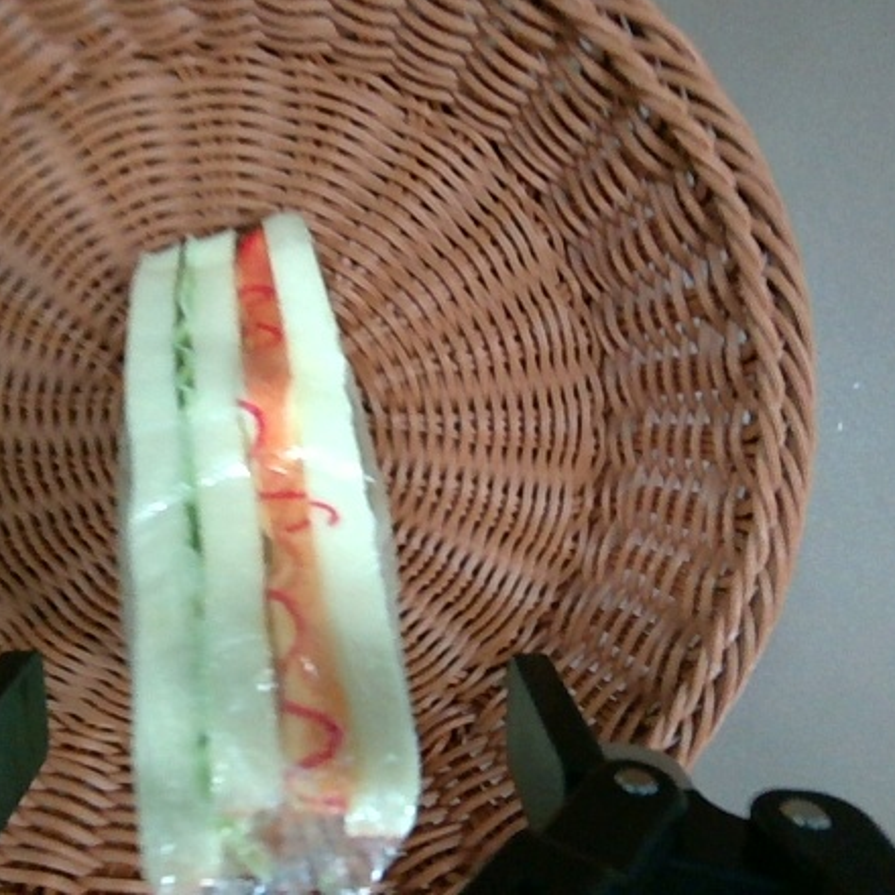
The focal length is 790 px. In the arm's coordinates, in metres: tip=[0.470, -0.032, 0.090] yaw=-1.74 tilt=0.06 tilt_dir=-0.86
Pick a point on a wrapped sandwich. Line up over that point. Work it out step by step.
Wrapped sandwich: pixel (265, 592)
Spot straight below the gripper: (282, 670)
Error right in the image ≈ -0.003 m
Error up in the image ≈ 0.021 m
Image right, in the arm's axes = (cos(yaw), sin(yaw)) = (cos(-1.74), sin(-1.74)) = (-0.168, -0.986)
Image up, in the arm's axes = (-sin(yaw), cos(yaw)) = (0.986, -0.168)
Move = error right × image right + error up × image up = -0.003 × (-0.168, -0.986) + 0.021 × (0.986, -0.168) = (0.021, -0.001) m
Target = tip + move = (0.470, -0.032) + (0.021, -0.001) = (0.491, -0.033) m
Distance to move = √(0.021² + (-0.001)²) = 0.021 m
Lined up before moving (within 0.02 m)? 0.021 ≥ 0.02, so no
